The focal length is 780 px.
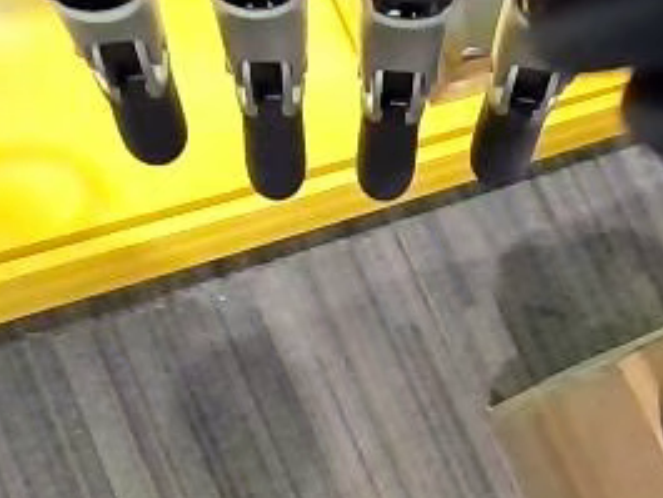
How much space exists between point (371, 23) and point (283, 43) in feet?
0.054

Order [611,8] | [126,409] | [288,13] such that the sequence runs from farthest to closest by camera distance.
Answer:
[126,409] → [288,13] → [611,8]

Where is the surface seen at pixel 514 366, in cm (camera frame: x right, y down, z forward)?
(15.0, 9.7, 62.7)

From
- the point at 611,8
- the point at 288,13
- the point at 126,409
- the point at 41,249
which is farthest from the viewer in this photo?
the point at 126,409

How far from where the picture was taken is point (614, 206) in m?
0.718

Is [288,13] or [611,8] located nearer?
[611,8]

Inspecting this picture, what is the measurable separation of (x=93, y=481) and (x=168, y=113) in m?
0.443

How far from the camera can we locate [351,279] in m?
0.635

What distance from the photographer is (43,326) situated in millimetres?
567

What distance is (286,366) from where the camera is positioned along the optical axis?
59.4 centimetres

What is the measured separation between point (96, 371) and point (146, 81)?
1.507 feet

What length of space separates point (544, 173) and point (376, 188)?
533 mm

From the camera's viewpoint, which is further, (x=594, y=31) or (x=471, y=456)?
(x=471, y=456)

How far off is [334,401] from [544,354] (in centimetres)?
18.4

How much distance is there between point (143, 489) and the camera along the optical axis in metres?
0.538

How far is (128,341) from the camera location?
578mm

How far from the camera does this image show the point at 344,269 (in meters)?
0.636

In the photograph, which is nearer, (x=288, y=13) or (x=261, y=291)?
(x=288, y=13)

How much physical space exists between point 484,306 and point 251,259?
0.642 feet

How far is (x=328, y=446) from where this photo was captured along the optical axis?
57.5 cm

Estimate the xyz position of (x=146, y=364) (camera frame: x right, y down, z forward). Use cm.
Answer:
(-13.8, 8.7, 57.4)

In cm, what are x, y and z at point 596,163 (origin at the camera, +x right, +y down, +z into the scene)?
(24.1, -7.3, 73.1)

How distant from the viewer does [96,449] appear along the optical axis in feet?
1.779
